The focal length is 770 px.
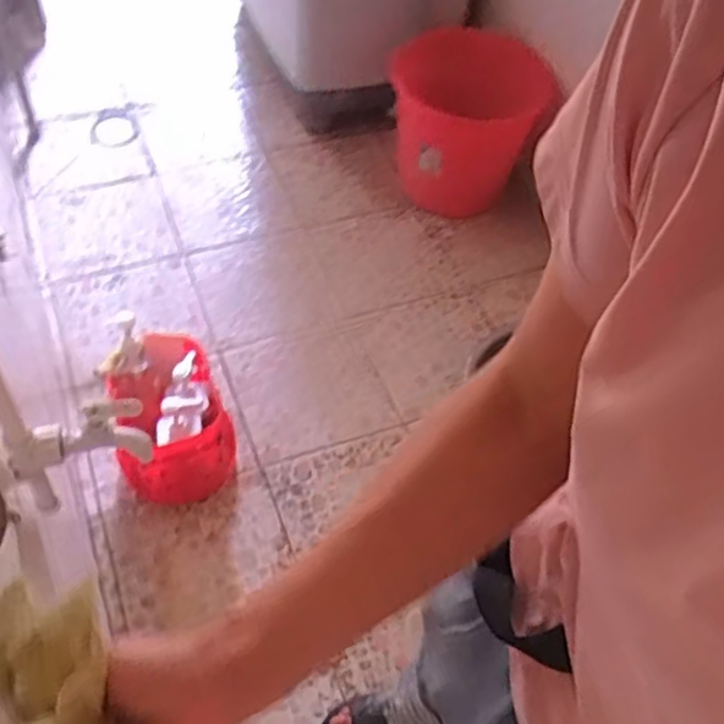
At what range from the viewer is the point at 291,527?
137.6cm

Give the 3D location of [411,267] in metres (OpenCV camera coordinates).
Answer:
(0.114, -0.218, 1.772)

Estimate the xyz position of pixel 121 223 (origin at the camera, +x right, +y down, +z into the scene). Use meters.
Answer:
(-0.559, -0.323, 1.791)

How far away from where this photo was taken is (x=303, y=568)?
406 mm

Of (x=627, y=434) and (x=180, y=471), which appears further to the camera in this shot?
(x=180, y=471)

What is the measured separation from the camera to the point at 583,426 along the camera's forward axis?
0.269m

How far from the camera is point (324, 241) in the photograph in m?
1.809

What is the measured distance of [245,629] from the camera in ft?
1.315

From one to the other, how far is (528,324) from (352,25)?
4.955 feet

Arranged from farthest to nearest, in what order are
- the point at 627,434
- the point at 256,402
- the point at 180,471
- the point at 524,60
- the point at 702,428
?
the point at 524,60 > the point at 256,402 > the point at 180,471 > the point at 627,434 > the point at 702,428

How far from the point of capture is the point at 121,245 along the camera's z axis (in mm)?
1746

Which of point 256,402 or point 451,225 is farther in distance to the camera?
point 451,225

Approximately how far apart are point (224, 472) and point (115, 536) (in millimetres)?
217

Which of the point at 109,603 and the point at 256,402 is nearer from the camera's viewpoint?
the point at 109,603

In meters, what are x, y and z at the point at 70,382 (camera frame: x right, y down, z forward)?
(-0.566, 0.039, 1.493)

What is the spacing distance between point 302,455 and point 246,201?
697mm

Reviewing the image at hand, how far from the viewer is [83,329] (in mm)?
1561

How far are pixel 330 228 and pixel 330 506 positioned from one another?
0.725m

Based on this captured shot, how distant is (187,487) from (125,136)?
1048 millimetres

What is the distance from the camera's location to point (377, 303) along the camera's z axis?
1698 millimetres

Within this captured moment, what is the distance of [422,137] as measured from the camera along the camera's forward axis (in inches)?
65.82

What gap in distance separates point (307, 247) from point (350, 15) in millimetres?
512

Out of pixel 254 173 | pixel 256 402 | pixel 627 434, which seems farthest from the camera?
pixel 254 173
